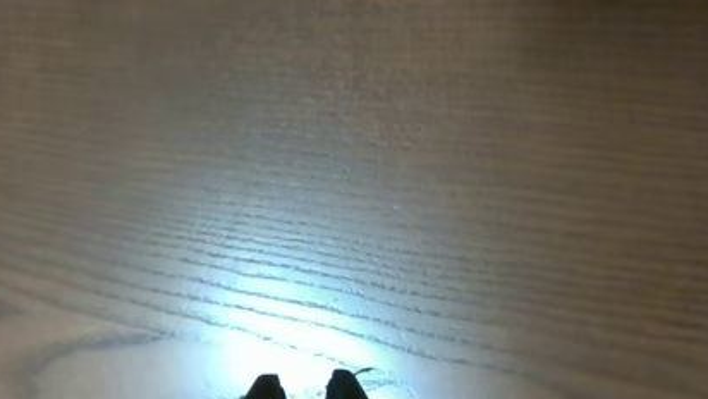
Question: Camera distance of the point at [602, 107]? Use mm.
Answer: Estimated at 220 mm.

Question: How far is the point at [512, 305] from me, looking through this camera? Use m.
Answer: It's about 0.238 m away.

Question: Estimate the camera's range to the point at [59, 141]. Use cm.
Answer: I'd say 24.9 cm.

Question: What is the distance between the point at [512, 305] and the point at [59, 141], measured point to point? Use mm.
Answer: Straight line: 216 mm.

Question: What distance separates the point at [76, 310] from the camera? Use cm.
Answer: Somewhere near 26.4 cm.

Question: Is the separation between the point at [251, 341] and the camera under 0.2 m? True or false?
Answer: false

